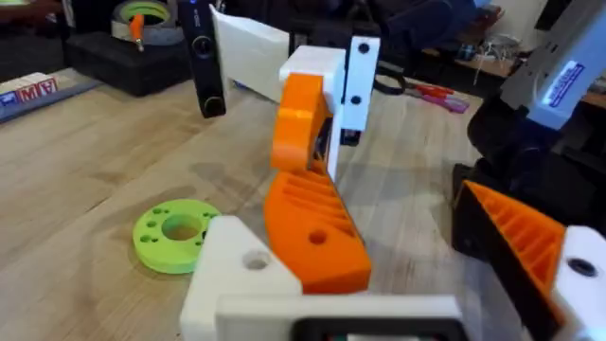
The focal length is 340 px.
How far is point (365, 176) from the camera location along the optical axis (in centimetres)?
50.7

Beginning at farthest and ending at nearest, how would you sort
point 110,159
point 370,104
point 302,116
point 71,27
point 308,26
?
1. point 71,27
2. point 370,104
3. point 110,159
4. point 308,26
5. point 302,116

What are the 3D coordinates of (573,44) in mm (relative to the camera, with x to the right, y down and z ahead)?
(261, -123, 330)

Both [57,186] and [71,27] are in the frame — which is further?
[71,27]

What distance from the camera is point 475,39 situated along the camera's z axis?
1846mm

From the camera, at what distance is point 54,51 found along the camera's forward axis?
2.73 meters

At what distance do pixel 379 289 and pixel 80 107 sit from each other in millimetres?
511

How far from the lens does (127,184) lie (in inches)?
16.23

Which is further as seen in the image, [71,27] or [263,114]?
[71,27]

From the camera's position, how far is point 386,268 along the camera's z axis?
1.221ft

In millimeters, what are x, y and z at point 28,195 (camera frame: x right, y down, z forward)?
(-295, 23, 374)

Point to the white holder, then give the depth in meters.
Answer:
(237, 270), 0.109 meters

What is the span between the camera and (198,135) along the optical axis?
521 millimetres

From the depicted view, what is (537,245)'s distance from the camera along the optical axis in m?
0.12

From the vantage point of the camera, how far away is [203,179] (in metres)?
0.44

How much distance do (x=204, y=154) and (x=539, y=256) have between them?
1.411 feet

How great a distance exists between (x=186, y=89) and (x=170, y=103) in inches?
2.57

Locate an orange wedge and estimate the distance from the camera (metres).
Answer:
[521,232], 0.131 metres

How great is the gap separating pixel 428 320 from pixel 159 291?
28.1 centimetres
